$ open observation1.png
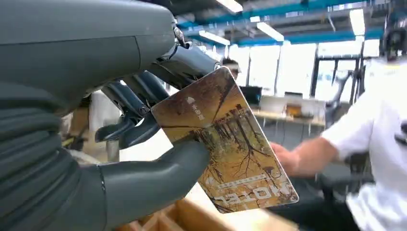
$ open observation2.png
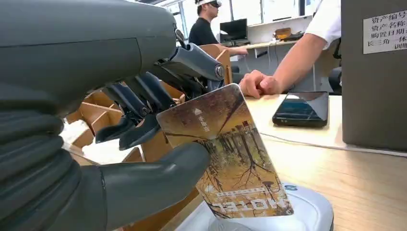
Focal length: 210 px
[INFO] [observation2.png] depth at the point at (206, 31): 178 cm.
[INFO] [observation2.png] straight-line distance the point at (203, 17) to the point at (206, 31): 12 cm.
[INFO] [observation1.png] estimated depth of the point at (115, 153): 64 cm.
